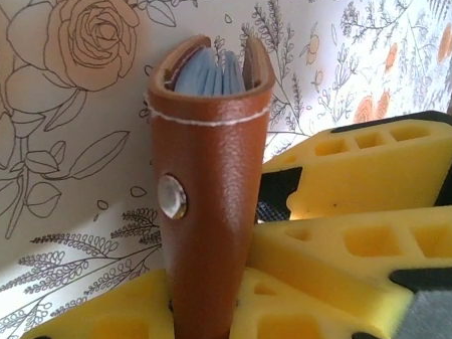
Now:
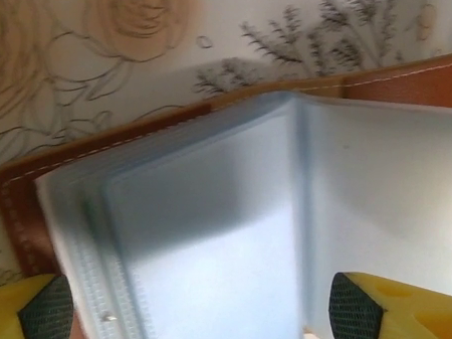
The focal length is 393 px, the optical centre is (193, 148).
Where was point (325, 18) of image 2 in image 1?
[244, 47]
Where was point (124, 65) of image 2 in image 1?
[79, 95]
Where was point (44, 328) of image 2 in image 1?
on the gripper
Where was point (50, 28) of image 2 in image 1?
[10, 61]
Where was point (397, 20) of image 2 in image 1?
[294, 48]
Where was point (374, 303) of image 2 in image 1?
on the gripper
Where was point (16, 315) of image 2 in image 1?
on the gripper
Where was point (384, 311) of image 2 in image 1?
on the gripper
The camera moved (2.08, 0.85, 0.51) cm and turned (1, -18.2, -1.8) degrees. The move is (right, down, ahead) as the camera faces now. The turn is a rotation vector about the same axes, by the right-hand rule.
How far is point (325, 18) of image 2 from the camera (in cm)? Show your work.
Match in image 1: (244, 47)
Lens distortion: small
With the camera's turn undone = (244, 47) rotated by (-1, 18.2, 1.8) degrees = (384, 48)
Shift in x = 384 - 325 = 59 px
Pixels from centre = 384 - 193 = 191 px
Depth = (focal length * move right - pixels from centre * move ahead) / shift = (393 * 2.08 - 191 * 0.51) / 59 = (817.44 - 97.41) / 59 = 720.03 / 59 = 12.2 cm
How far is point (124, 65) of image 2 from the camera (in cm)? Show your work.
Match in image 1: (79, 95)
Lens distortion: small
With the camera's turn undone = (79, 95) rotated by (-1, 18.2, 1.8) degrees = (209, 102)
Shift in x = 209 - 124 = 85 px
Pixels from centre = 209 - 193 = 16 px
Depth = (focal length * move right - pixels from centre * move ahead) / shift = (393 * 2.08 - 16 * 0.51) / 85 = (817.44 - 8.16) / 85 = 809.28 / 85 = 9.5 cm
